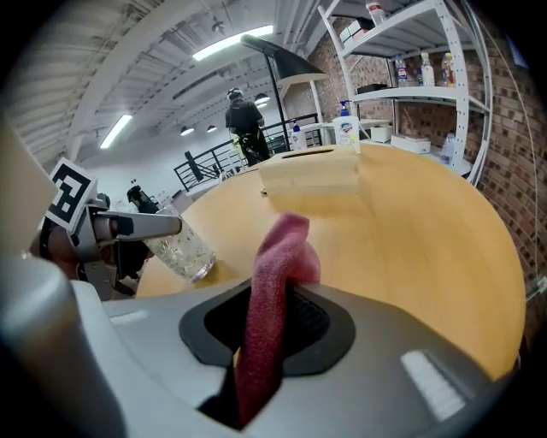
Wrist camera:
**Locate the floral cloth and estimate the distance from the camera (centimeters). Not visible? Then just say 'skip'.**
skip

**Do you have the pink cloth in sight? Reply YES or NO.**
YES.

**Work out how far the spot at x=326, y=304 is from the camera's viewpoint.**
About 6.2 centimeters.

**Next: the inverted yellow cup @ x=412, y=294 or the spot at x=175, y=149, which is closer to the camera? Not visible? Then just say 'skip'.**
skip

